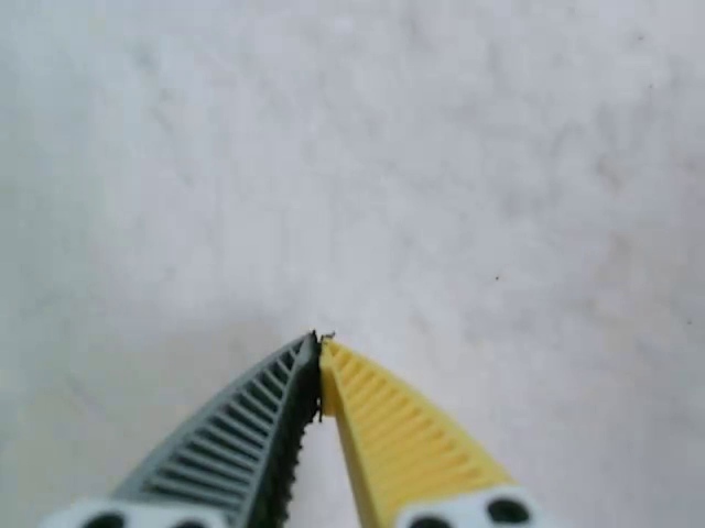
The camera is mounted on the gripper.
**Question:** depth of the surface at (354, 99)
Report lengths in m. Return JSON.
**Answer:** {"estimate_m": 0.154}

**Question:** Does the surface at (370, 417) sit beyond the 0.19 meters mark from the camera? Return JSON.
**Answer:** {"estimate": false}

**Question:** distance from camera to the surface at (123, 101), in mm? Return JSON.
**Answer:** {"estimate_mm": 154}

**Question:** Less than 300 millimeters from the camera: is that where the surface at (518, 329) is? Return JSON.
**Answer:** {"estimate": true}

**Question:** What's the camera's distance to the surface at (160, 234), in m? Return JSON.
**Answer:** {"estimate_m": 0.147}

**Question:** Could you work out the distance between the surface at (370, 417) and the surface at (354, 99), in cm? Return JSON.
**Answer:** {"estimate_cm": 9.9}

